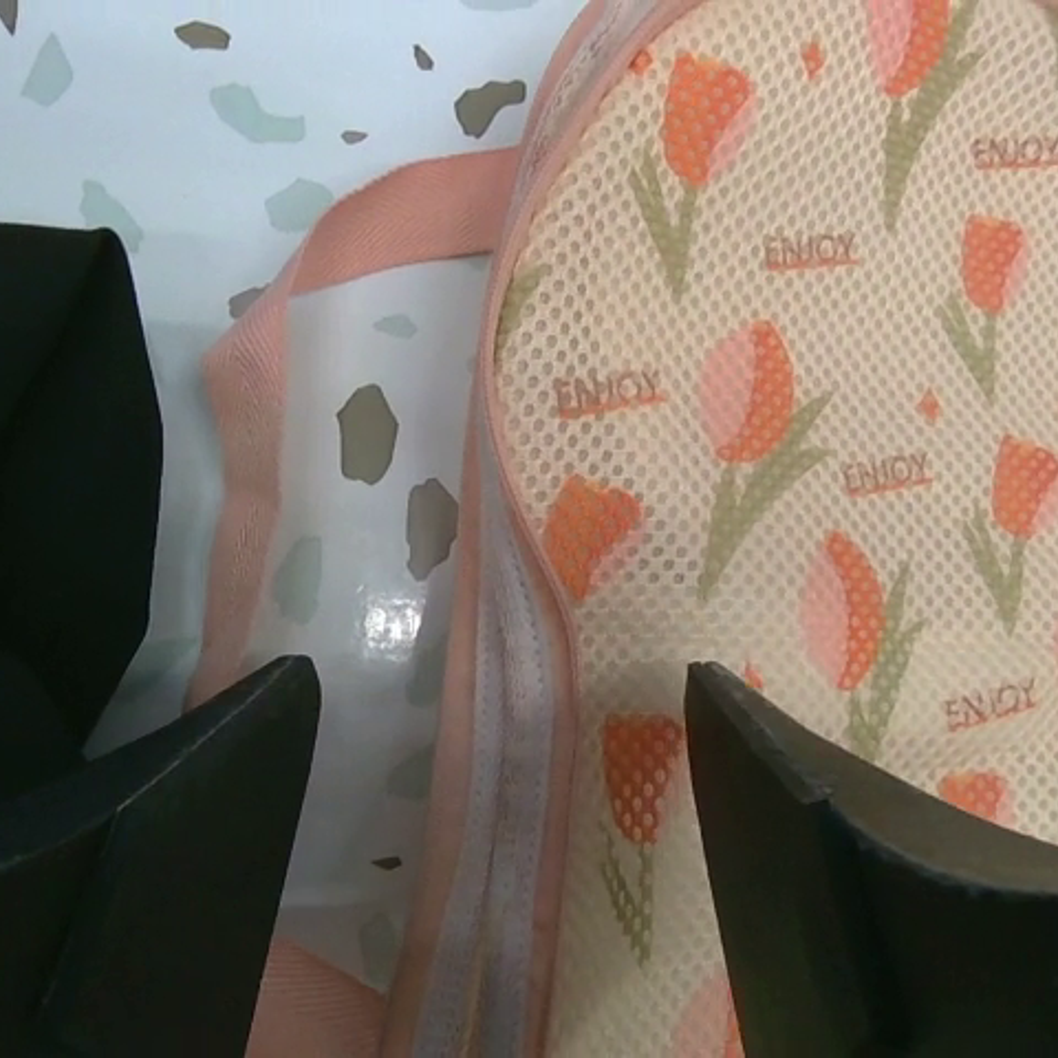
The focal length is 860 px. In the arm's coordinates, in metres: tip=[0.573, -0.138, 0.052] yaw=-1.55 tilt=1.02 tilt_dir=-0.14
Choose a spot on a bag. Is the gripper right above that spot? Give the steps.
Bag: at (854, 402)
Going straight down, the gripper lands at: (500, 677)
Offset right in the picture ≈ 0.073 m
Offset up in the picture ≈ 0.055 m
Picture right, in the arm's axes = (cos(yaw), sin(yaw)) = (cos(-1.55), sin(-1.55)) = (0.021, -1.000)
Picture up, in the arm's axes = (-sin(yaw), cos(yaw)) = (1.000, 0.021)
Move = offset right × picture right + offset up × picture up = 0.073 × (0.021, -1.000) + 0.055 × (1.000, 0.021) = (0.057, -0.072) m
New position = tip + move = (0.573, -0.138) + (0.057, -0.072) = (0.630, -0.210) m
Distance to move = √(0.057² + (-0.072)²) = 0.092 m
Lined up (within 0.02 m)? 0.092 ≥ 0.02, so no
